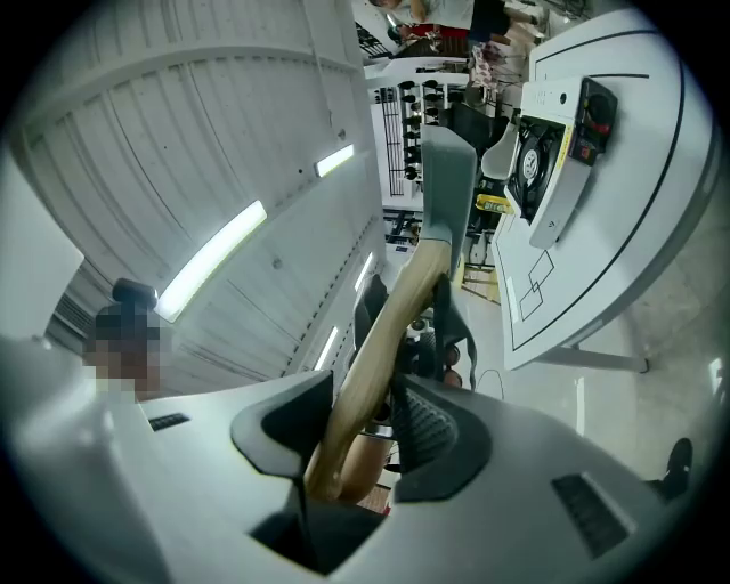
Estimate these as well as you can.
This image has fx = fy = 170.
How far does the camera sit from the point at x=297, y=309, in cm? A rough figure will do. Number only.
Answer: 275
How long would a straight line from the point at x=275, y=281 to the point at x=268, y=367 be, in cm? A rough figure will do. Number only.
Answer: 132
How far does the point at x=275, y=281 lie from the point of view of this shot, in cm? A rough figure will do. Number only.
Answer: 221
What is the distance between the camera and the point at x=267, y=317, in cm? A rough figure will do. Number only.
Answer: 218
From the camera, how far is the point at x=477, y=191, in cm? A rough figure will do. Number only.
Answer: 185
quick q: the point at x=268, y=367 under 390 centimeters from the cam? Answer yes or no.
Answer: Yes.
